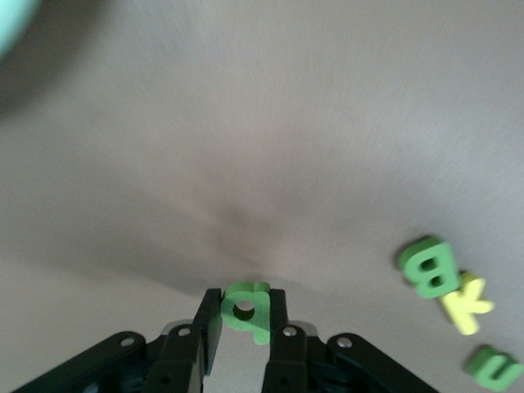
The depth of the small green letter at (428,266) is 168 millimetres.
The width of the small green letter at (428,266) is 25 millimetres.
